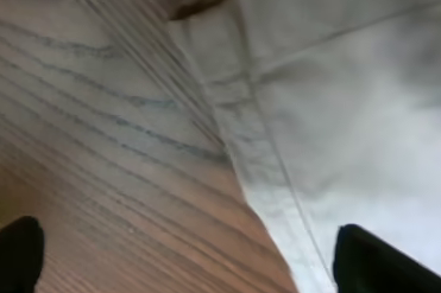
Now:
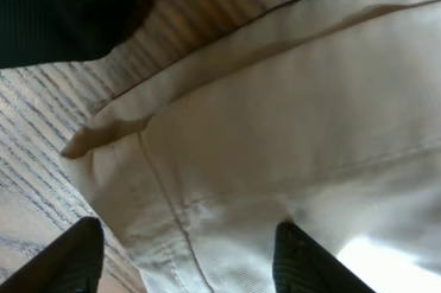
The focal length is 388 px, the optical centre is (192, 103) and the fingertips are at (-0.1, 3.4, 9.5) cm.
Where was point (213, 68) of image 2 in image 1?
out of view
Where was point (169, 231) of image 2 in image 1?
[238, 80]
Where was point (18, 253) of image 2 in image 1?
[128, 105]
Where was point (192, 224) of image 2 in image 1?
[254, 75]
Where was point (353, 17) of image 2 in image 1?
out of view
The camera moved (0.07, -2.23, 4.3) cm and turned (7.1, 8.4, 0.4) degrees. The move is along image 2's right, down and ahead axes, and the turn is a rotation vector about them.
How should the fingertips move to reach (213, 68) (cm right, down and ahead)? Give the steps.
Match in image 1: out of view, so can't triangulate
Depth by eye ≈ 8.9 cm
Right of the camera = (x - centre x) · depth / focal length = (213 - 192) · 8.9 / 388 = 0.5 cm
Down from the camera = (y - centre y) · depth / focal length = (68 - 103) · 8.9 / 388 = -0.8 cm
From the fingertips = (right, down, depth) - fingertips = (0.5, -0.8, 8.9) - (-0.1, 3.4, 9.5) = (0.6, -4.2, -0.6) cm
Between the fingers? no
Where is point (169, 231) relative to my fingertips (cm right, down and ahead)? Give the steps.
Match in image 1: (238, 80)
Lens distortion: small
With the camera's turn undone = (238, 80) rotated by (-7.1, -8.4, -0.4) degrees = (181, 128)
Shift in y = 128 - 231 = -103 px
Pixels from centre = 128 - 103 = 25 px
Depth = (focal length · move down - pixels from centre · move ahead) / shift = (388 · (-2.23) - 25 · 4.3) / (-103) = (-865.24 - 107.5) / (-103) = -972.74 / (-103) = 9.4 cm
Right of the camera = (x - centre x) · depth / focal length = (169 - 192) · 9.4 / 388 = -0.6 cm
Down from the camera = (y - centre y) · depth / focal length = (231 - 103) · 9.4 / 388 = 3.1 cm
From the fingertips = (right, down, depth) - fingertips = (-0.6, 3.1, 9.4) - (-0.1, 3.4, 9.5) = (-0.5, -0.3, -0.1) cm
Between the fingers? yes
